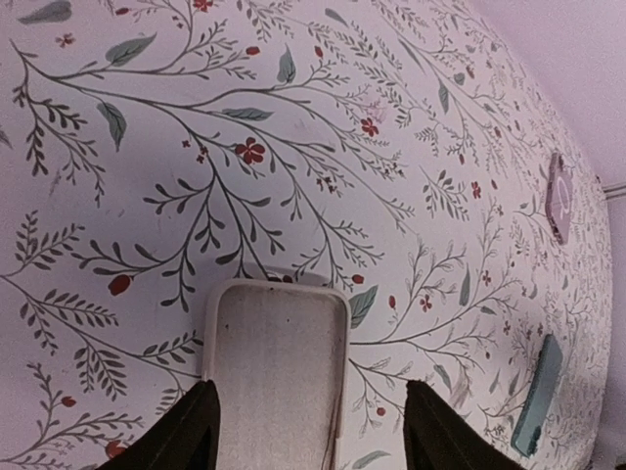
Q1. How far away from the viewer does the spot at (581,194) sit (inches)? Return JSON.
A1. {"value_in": 19.4}

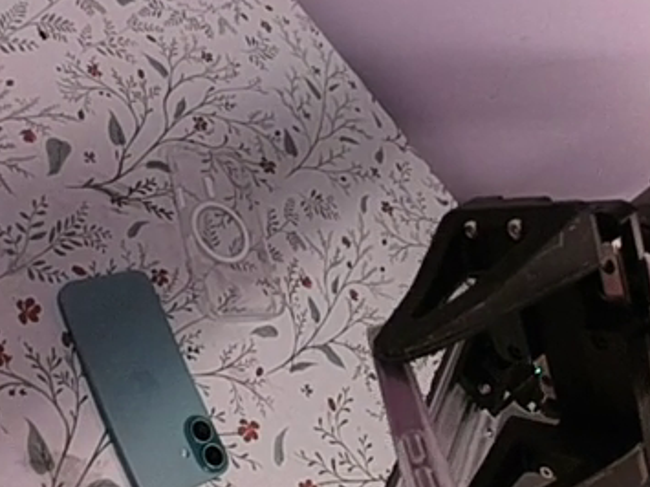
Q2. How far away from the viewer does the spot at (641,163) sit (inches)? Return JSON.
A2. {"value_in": 28.1}

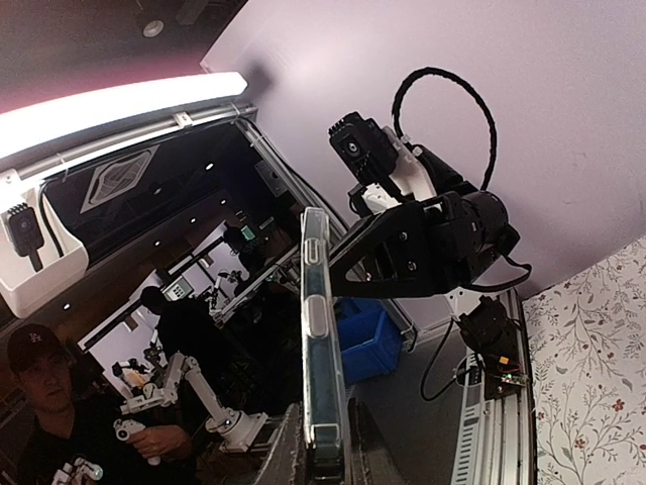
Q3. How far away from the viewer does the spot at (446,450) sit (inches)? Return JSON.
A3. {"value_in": 19.2}

